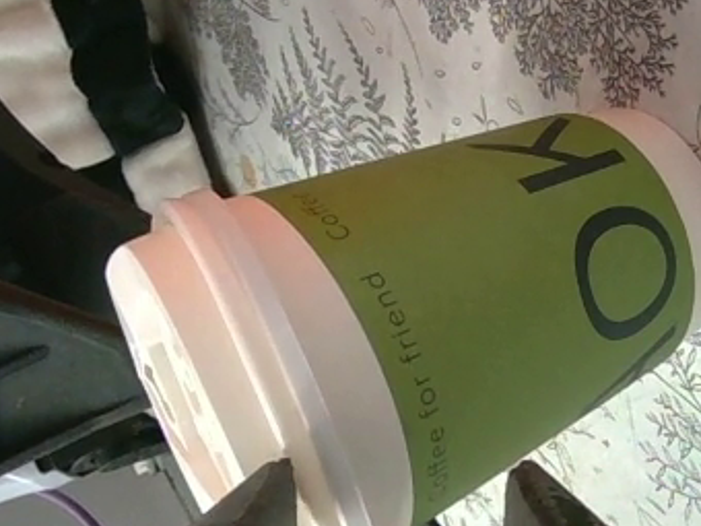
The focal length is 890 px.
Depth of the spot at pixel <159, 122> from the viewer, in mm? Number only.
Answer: 493
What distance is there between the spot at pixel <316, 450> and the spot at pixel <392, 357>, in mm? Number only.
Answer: 23
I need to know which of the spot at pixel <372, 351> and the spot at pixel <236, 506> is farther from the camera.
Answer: spot at pixel <372, 351>
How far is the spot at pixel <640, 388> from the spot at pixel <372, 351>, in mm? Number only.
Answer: 115
